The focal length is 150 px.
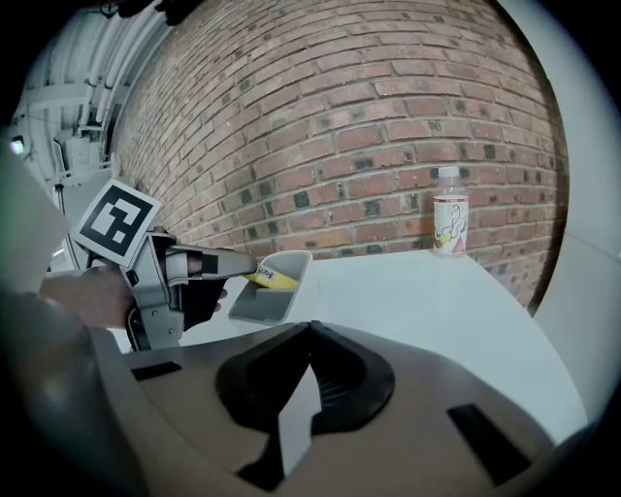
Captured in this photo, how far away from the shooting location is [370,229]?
14.07 inches

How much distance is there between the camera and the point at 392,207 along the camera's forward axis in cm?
32.0

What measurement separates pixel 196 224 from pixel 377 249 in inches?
27.63

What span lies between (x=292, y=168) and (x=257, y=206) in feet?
0.512

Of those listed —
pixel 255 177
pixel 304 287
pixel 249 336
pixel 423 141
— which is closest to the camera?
pixel 249 336

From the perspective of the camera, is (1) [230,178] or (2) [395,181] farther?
(1) [230,178]

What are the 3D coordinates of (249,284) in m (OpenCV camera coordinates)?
(-0.090, 0.051, 0.201)

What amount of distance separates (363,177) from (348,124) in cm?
13.0

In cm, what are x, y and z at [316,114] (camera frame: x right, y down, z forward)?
(1.2, -32.8, 28.0)

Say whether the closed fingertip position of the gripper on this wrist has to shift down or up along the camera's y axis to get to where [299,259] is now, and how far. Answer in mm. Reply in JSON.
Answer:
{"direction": "up", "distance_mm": 37}

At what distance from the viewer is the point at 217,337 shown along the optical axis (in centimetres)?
20.4

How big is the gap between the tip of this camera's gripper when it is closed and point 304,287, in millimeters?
64

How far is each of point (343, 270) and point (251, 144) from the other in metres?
0.425

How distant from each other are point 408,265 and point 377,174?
0.704ft

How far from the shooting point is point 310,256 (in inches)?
8.30

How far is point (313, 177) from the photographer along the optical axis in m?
0.346

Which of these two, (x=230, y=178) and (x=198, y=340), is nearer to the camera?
(x=198, y=340)

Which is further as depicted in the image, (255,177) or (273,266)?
(255,177)

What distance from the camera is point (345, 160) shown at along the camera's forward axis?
31.0cm

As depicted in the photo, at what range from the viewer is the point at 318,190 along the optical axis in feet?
1.168

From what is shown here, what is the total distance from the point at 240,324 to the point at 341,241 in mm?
312

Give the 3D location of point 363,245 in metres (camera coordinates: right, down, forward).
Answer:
(0.137, -0.012, 0.377)

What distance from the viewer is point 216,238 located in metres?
0.524

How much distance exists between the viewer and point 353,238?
37.9 cm

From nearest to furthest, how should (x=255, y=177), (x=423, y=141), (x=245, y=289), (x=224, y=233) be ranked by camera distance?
(x=245, y=289) → (x=423, y=141) → (x=255, y=177) → (x=224, y=233)

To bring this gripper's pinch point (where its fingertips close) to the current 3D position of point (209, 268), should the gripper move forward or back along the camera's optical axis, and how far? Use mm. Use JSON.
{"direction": "forward", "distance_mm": 22}

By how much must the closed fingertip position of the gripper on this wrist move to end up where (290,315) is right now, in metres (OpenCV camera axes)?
(-0.014, 0.013, 0.032)
